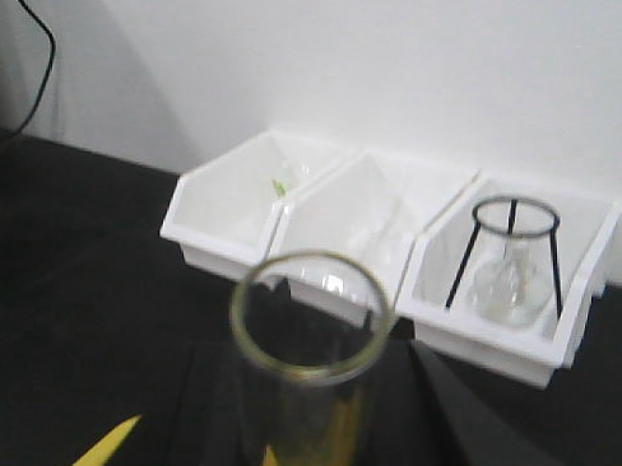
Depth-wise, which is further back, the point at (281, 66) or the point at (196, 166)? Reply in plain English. Looking at the point at (281, 66) and the point at (196, 166), the one further back is the point at (196, 166).
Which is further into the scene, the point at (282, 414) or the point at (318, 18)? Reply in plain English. Looking at the point at (282, 414) and the point at (318, 18), the one further back is the point at (318, 18).
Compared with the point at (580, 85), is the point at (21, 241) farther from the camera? Yes.
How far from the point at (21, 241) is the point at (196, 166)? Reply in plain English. The distance separating the point at (196, 166) and the point at (21, 241) is roughly 11.4 in.
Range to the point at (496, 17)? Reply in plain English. The estimated depth of the point at (496, 17) from the camera is 26.3 in.
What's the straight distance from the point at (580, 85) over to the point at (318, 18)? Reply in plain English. The distance of the point at (580, 85) from the point at (318, 18) is about 12.5 in.
